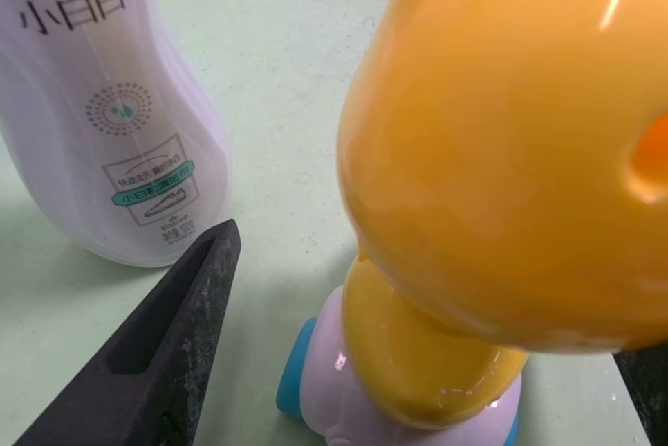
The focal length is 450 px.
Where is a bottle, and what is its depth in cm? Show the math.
Position in the image: (113, 129)
Edges: (10, 153), (182, 59)
Size in pixels = sqrt((182 - 10)^2 + (153 - 59)^2) = 196 px
Real size: about 4.0 cm
Depth = focal length * real size / size in pixels = 450 * 4.0 / 196 = 9.2 cm
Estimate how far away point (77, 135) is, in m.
0.084
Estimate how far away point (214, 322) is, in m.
0.100
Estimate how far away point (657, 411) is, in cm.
8.6
